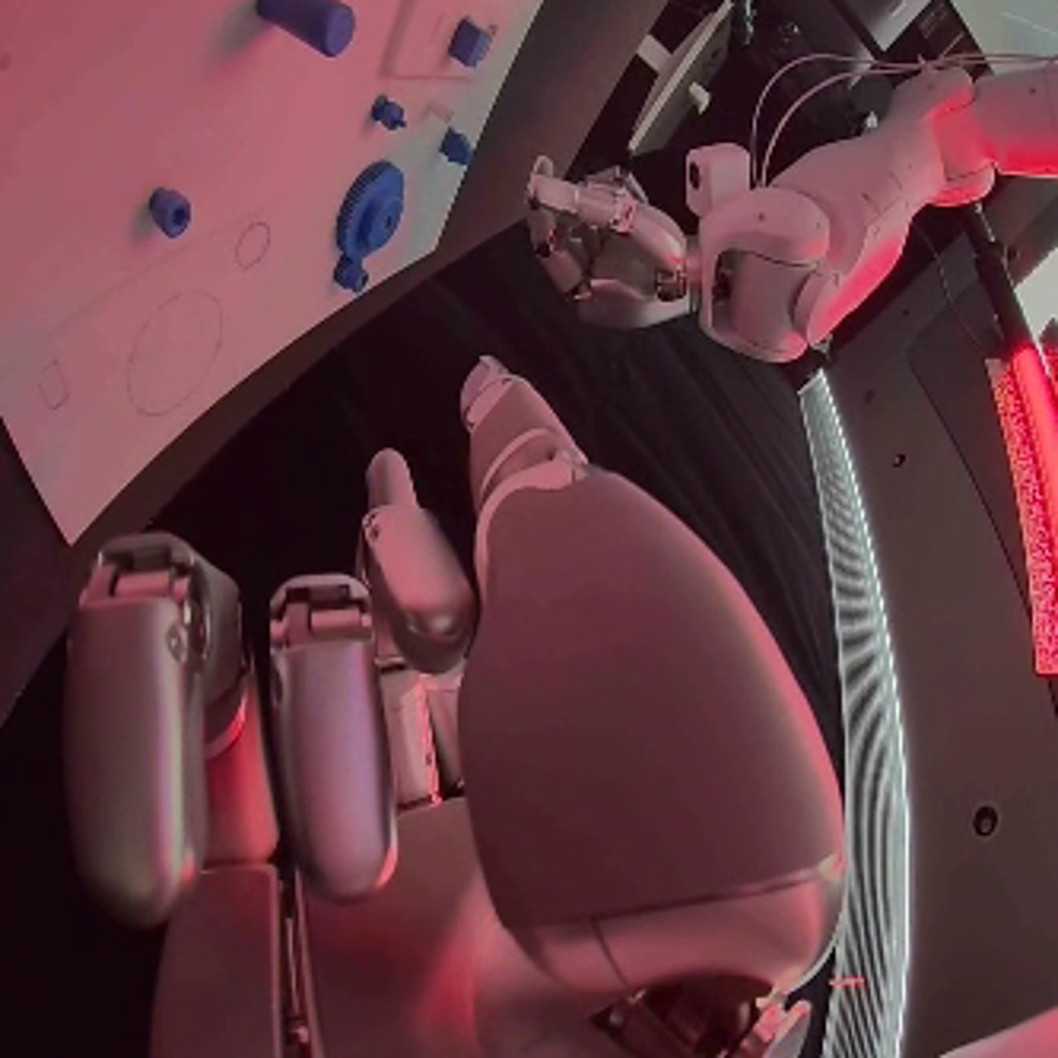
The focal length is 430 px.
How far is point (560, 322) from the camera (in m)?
1.21
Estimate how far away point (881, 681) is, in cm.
108.8
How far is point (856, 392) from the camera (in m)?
1.91
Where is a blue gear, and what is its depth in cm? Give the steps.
Position in the image: (373, 208)
Opposite edges: (337, 280), (394, 166)
Span in the image = sqrt((394 - 337)^2 + (280 - 166)^2) = 127 px
Physical span: about 7.7 cm
Distance from the camera = focal length * physical span / span in the image = 430 * 7.7 / 127 = 26.1 cm
